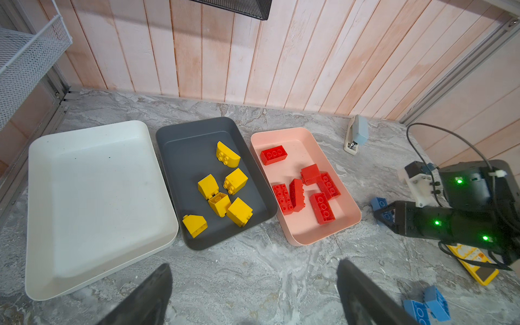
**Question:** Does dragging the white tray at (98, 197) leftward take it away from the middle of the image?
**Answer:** Yes.

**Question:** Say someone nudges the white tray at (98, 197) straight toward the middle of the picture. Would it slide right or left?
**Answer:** Right.

